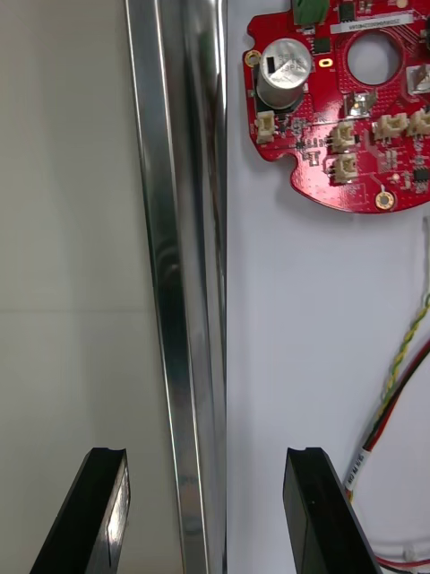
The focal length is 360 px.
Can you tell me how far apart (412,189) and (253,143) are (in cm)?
5.9

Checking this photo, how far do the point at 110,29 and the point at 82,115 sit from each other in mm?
33

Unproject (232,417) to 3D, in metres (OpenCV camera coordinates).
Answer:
(0.012, 0.061, 0.165)

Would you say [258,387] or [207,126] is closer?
[207,126]

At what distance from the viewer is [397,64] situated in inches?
4.88

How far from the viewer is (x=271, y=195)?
0.462 ft

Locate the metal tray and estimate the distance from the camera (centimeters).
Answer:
[175, 223], 11.6 centimeters

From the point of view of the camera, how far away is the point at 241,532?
7.10 inches

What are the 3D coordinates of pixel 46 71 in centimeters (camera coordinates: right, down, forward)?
(-6.3, -8.4, 13.6)

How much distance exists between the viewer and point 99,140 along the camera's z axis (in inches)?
5.58

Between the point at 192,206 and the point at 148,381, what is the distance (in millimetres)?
88

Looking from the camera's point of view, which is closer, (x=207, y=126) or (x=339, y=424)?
(x=207, y=126)

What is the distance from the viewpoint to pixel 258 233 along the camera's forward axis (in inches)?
5.69

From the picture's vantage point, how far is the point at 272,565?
0.18 meters

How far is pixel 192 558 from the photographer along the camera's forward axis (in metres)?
0.15

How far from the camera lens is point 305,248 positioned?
0.477 feet

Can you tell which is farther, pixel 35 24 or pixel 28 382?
pixel 28 382
